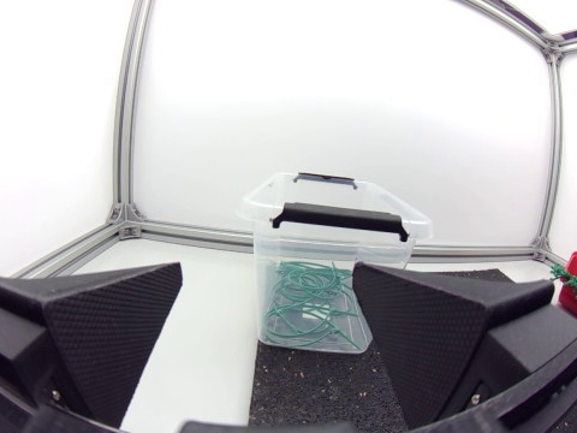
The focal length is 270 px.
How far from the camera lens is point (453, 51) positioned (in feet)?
1.755

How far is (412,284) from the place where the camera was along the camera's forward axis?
6.8cm

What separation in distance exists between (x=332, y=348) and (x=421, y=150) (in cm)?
51.9

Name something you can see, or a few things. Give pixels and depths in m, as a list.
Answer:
- bin (332, 265): 0.264 m

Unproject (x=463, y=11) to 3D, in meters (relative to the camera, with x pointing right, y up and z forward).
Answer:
(0.533, 0.574, 0.498)

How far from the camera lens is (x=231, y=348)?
30.7 centimetres

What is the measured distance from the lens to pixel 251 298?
1.398ft

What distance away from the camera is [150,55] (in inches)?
20.54

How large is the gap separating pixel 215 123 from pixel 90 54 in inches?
12.92

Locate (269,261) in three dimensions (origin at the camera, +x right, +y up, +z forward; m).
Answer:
(-0.018, -0.045, 0.267)

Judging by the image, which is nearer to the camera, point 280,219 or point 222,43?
point 280,219

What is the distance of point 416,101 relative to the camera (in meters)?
0.573

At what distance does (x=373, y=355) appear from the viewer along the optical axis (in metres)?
0.298

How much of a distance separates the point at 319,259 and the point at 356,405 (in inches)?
6.33

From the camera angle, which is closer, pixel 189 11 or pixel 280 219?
pixel 280 219

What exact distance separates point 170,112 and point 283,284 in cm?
50.3

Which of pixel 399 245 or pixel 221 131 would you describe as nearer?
pixel 399 245

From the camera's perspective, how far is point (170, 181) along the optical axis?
60.5cm
